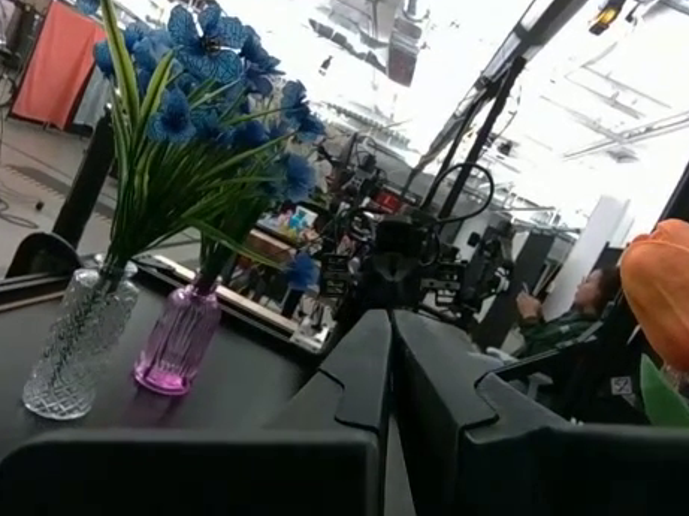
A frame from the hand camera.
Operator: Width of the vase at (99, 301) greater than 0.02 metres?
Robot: yes
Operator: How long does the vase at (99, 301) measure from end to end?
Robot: around 0.135 metres
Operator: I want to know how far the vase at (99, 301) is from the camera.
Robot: around 0.386 metres
